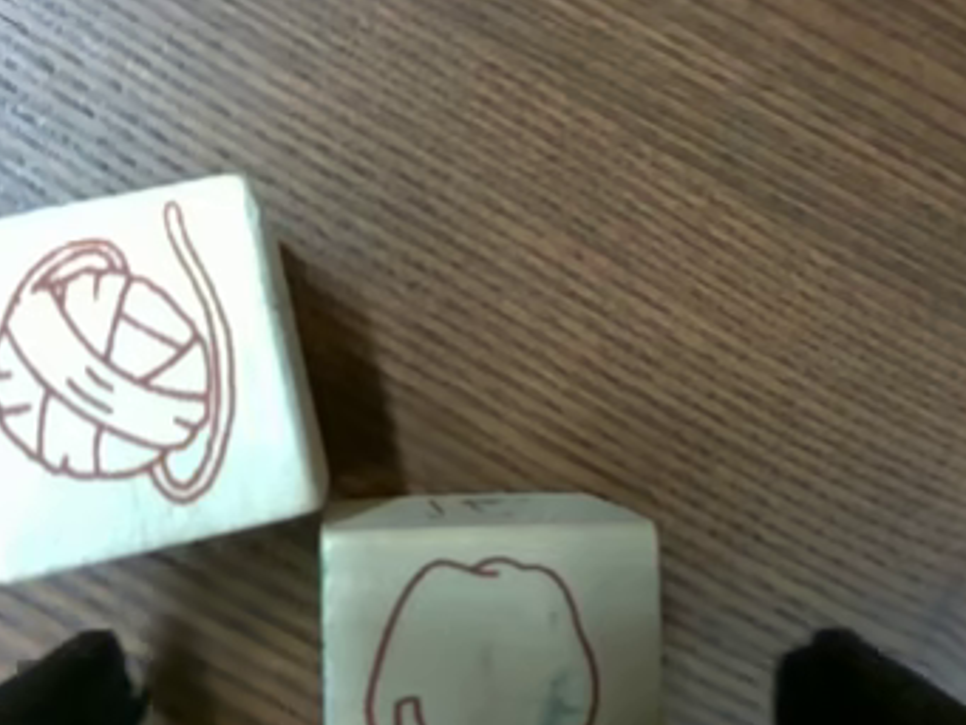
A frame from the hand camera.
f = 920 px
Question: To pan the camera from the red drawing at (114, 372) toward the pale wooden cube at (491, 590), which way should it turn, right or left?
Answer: right

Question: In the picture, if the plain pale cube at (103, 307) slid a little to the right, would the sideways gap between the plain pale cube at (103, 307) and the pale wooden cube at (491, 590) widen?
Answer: no

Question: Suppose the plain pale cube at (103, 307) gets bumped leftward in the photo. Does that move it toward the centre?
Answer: no

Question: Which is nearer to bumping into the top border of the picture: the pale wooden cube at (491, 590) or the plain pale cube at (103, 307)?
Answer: the plain pale cube

